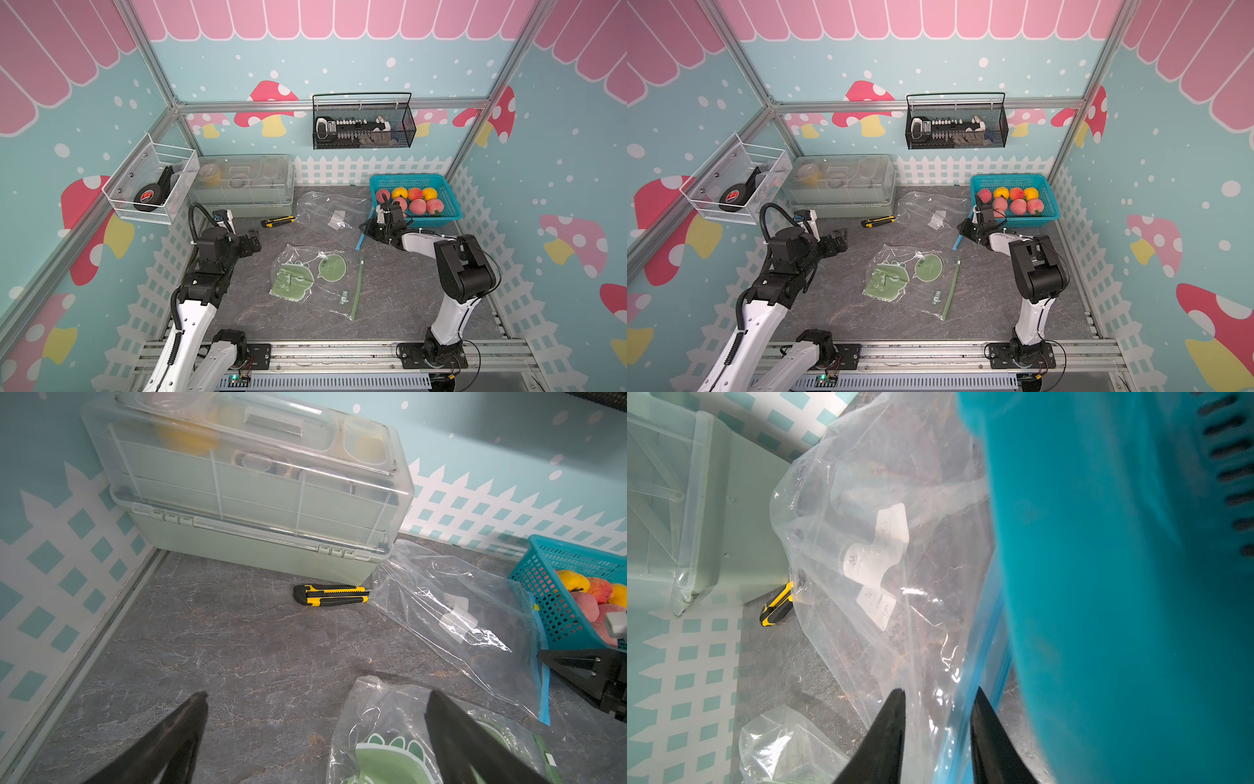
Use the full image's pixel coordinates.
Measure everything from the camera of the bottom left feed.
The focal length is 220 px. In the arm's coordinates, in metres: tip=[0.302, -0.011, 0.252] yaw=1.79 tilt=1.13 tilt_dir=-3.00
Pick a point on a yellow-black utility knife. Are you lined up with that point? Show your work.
Yellow-black utility knife: at (330, 595)
Going straight down, the gripper lands at: (283, 741)
Error right in the image ≈ 0.067 m
Error up in the image ≈ 0.209 m
Image right, in the arm's axes = (cos(yaw), sin(yaw)) = (cos(1.79), sin(1.79)) = (-0.217, 0.976)
Image up, in the arm's axes = (-sin(yaw), cos(yaw)) = (-0.976, -0.217)
Move = error right * image right + error up * image up = 0.067 * (-0.217, 0.976) + 0.209 * (-0.976, -0.217) = (-0.219, 0.020) m
Goal = tip + move = (0.302, -0.011) + (-0.219, 0.020) = (0.083, 0.009) m
Distance to move = sqrt((-0.219)^2 + 0.020^2) = 0.220 m
Lined up (within 0.02 m)? 0.220 >= 0.02, so no
